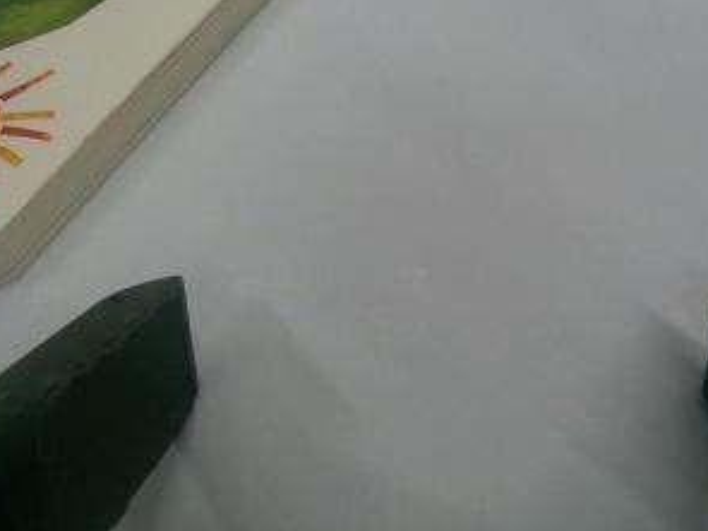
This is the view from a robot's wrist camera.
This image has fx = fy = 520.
- Could you estimate how far pixel x=416, y=303 is from the camera?
- 10.1 cm
- How far does the camera sit from pixel x=267, y=162?
- 11.9 cm
- Is pixel x=238, y=15 less than 30 cm out from the lens? Reply YES or NO.
- YES
- How far do you reckon pixel x=673, y=6 is from pixel x=368, y=116?
- 9.2 cm
- From where this photo was taken, how far away is pixel x=673, y=6?
- 13.5 cm
- What's the z-distance of pixel x=145, y=111 from the camera?
- 12.4 cm
